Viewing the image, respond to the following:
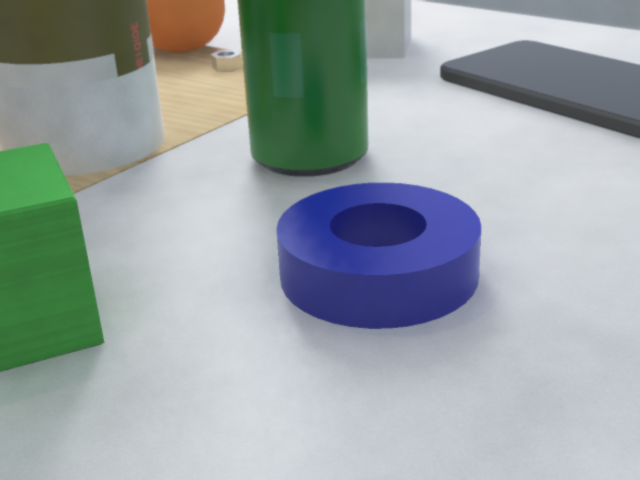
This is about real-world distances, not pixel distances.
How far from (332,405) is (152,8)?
14.05 inches

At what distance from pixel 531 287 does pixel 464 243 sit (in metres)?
0.030

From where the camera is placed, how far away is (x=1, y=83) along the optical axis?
36.6 centimetres

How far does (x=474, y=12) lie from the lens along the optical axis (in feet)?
2.017

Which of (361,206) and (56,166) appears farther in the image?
(361,206)

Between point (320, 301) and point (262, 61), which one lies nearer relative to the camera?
point (320, 301)

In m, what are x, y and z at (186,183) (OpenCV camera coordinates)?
(-0.057, -0.024, 0.367)

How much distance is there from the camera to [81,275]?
248mm

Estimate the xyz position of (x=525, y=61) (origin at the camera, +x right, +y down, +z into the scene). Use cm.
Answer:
(11.4, -9.9, 47.5)

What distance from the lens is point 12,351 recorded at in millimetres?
249

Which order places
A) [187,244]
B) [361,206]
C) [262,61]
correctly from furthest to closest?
[262,61]
[187,244]
[361,206]

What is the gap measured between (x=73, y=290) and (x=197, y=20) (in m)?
0.312

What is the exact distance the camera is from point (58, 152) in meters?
0.374

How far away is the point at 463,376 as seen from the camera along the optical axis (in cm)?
24.0

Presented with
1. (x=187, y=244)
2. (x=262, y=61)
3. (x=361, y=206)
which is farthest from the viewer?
(x=262, y=61)

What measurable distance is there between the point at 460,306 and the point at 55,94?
0.649 ft

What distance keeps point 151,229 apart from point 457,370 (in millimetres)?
142

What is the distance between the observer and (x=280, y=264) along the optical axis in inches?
11.06

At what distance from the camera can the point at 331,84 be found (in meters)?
0.347

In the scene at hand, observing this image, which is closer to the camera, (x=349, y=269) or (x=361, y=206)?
(x=349, y=269)

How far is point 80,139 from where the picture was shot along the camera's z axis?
37.2cm

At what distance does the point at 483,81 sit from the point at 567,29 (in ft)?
0.475

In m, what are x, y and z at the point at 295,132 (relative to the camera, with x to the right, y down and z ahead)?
(-0.010, -0.044, 0.355)
